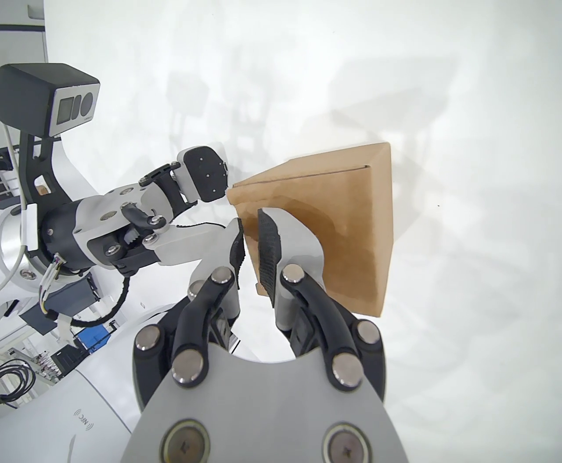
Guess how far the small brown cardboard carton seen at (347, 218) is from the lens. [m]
approx. 0.095 m
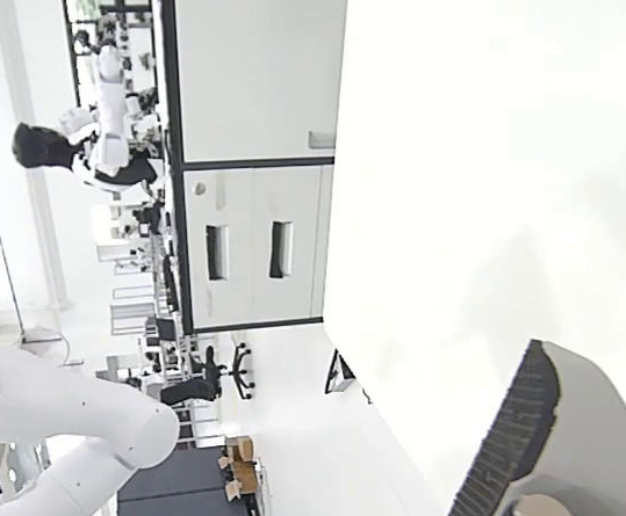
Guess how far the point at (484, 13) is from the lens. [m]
approx. 0.494 m
